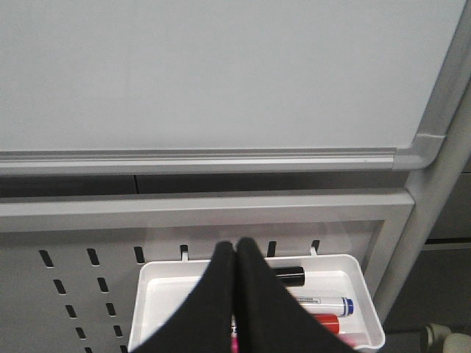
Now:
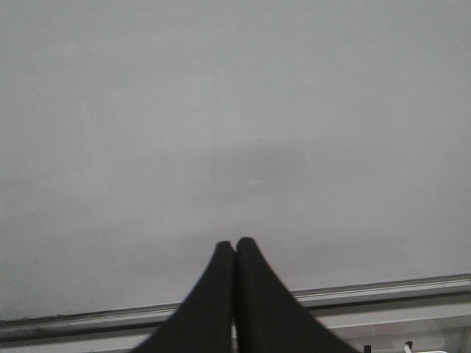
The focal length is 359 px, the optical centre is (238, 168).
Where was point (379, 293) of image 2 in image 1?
[293, 163]
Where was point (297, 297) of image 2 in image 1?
[200, 158]
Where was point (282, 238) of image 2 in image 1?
[190, 63]
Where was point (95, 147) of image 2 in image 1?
out of view
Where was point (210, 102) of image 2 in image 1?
out of view
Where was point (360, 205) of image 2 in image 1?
[290, 27]
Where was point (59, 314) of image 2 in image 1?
out of view
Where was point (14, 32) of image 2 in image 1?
out of view
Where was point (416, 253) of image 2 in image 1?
[340, 116]
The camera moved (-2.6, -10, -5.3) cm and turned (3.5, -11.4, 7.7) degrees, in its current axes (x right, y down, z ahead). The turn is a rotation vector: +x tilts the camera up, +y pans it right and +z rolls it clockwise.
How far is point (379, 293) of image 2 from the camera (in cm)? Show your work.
Same point in image 1: (293, 163)
Lens distortion: small
Corrected for the turn = (293, 163) rotated by (-3.5, 11.4, -7.7) degrees = (370, 173)
Parallax in y = 173 - 293 = -120 px
Pixels from centre = 173 - 168 = 5 px
Depth = (focal length * move down - pixels from centre * move ahead) / parallax = (359 * (-10) - 5 * (-5.3)) / (-120) = (-3590 - (-26.5)) / (-120) = -3563.5 / (-120) = 29.7 cm
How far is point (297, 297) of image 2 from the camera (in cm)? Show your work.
Same point in image 1: (200, 158)
Lens distortion: small
Corrected for the turn = (200, 158) rotated by (-3.5, 11.4, -7.7) degrees = (272, 180)
Parallax in y = 180 - 297 = -117 px
Pixels from centre = 180 - 168 = 12 px
Depth = (focal length * move down - pixels from centre * move ahead) / parallax = (359 * (-10) - 12 * (-5.3)) / (-117) = (-3590 - (-63.6)) / (-117) = -3526.4 / (-117) = 30.1 cm
